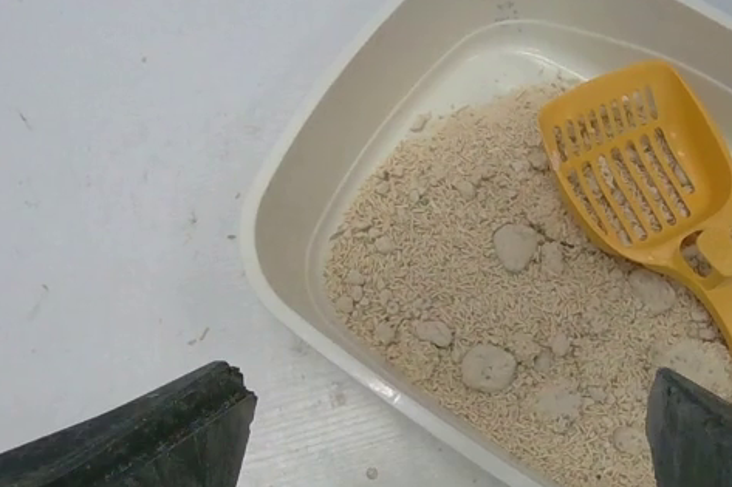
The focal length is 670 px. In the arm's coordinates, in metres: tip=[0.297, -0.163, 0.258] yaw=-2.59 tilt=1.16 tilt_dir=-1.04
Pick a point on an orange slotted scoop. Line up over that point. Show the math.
Orange slotted scoop: at (630, 138)
Spot straight below the gripper: (439, 438)
Error right in the picture ≈ 0.113 m
Error up in the picture ≈ 0.184 m
Picture right, in the arm's axes = (cos(yaw), sin(yaw)) = (cos(-2.59), sin(-2.59)) = (-0.852, -0.524)
Picture up, in the arm's axes = (-sin(yaw), cos(yaw)) = (0.524, -0.852)
Move = error right × picture right + error up × picture up = 0.113 × (-0.852, -0.524) + 0.184 × (0.524, -0.852) = (0.000, -0.216) m
Goal = tip + move = (0.297, -0.163) + (0.000, -0.216) = (0.297, -0.379) m
Distance to move = √(0.000² + (-0.216)²) = 0.216 m
Lined up to begin with (within 0.02 m)? 0.216 ≥ 0.02, so no
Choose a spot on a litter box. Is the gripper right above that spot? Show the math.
Litter box: at (534, 8)
Spot straight below the gripper: (439, 438)
Error right in the picture ≈ 0.056 m
Error up in the picture ≈ 0.273 m
Picture right, in the arm's axes = (cos(yaw), sin(yaw)) = (cos(-2.59), sin(-2.59)) = (-0.852, -0.524)
Picture up, in the arm's axes = (-sin(yaw), cos(yaw)) = (0.524, -0.852)
Move = error right × picture right + error up × picture up = 0.056 × (-0.852, -0.524) + 0.273 × (0.524, -0.852) = (0.095, -0.262) m
Goal = tip + move = (0.297, -0.163) + (0.095, -0.262) = (0.392, -0.425) m
Distance to move = √(0.095² + (-0.262)²) = 0.279 m
Lined up (within 0.02 m)? 0.279 ≥ 0.02, so no
